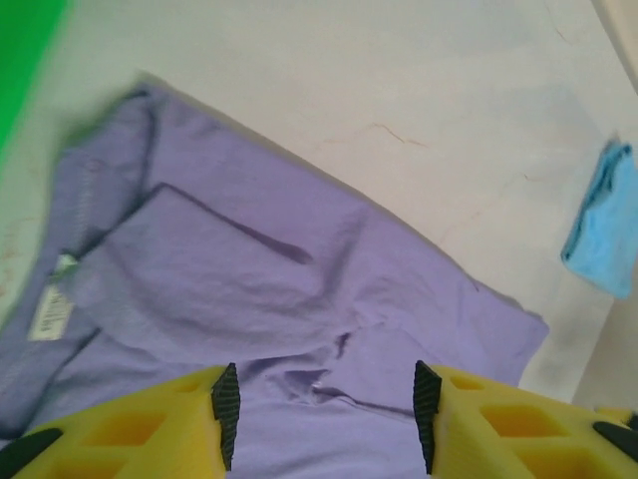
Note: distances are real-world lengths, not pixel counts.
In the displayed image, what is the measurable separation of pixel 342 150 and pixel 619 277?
62.7 cm

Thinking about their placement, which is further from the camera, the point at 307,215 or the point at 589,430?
the point at 307,215

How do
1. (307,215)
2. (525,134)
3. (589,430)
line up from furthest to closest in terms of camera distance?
(525,134), (307,215), (589,430)

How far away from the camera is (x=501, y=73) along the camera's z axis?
42.1cm

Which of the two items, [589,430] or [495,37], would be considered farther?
[495,37]

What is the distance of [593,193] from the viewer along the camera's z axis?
586 mm

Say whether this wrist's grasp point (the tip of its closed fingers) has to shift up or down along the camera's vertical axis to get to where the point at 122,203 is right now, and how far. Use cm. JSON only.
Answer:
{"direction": "up", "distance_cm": 5.8}

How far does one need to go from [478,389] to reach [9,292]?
26.1cm

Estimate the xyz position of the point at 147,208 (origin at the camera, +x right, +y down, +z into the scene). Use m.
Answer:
(-0.114, -0.020, 0.257)

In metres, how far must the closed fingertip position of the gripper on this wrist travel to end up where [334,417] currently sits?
0.34

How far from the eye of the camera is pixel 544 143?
1.634 ft

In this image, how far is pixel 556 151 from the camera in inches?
20.36

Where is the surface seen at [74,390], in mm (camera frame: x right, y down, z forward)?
(-163, 101, 258)

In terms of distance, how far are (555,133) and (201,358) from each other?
19.86 inches

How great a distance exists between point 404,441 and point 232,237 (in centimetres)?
35.3

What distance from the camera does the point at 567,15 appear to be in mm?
462

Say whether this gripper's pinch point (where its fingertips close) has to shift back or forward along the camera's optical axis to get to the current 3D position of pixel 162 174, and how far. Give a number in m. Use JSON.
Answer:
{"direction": "forward", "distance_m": 0.165}

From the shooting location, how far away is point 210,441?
7.3cm

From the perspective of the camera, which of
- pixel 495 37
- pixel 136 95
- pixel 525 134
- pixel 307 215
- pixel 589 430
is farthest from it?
pixel 525 134

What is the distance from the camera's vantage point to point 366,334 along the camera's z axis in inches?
15.55

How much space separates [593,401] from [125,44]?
3.091ft

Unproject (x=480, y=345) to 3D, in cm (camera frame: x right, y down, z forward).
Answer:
(21.6, 14.2, 52.1)

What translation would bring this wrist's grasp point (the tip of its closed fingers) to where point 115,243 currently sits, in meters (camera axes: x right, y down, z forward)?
(-0.134, -0.032, 0.158)

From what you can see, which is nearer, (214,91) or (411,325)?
(214,91)

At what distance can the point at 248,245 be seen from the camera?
303 mm

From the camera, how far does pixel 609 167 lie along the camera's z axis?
580mm

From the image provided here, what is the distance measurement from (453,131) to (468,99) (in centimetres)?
3.7
